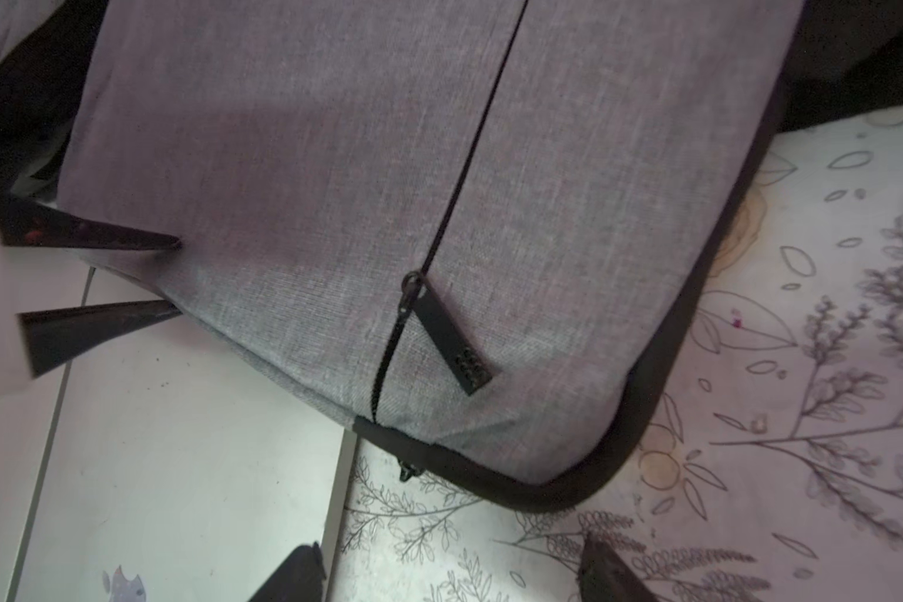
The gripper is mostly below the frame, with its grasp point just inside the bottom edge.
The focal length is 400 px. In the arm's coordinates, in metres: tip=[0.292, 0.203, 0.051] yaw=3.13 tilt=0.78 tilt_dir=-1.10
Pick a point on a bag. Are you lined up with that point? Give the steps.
Bag: at (445, 189)
Going straight down, the gripper lands at: (501, 535)
Error right in the picture ≈ -0.003 m
Error up in the picture ≈ 0.096 m
Picture right, in the arm's axes = (cos(yaw), sin(yaw)) = (cos(3.13), sin(3.13)) = (-1.000, 0.012)
Picture up, in the arm's axes = (-sin(yaw), cos(yaw)) = (-0.012, -1.000)
Move = error right × picture right + error up × picture up = -0.003 × (-1.000, 0.012) + 0.096 × (-0.012, -1.000) = (0.002, -0.096) m
Target = tip + move = (0.292, 0.203) + (0.002, -0.096) = (0.294, 0.107) m
Length of the move = √(0.002² + (-0.096)²) = 0.096 m
Lined up (within 0.02 m)? 0.096 ≥ 0.02, so no
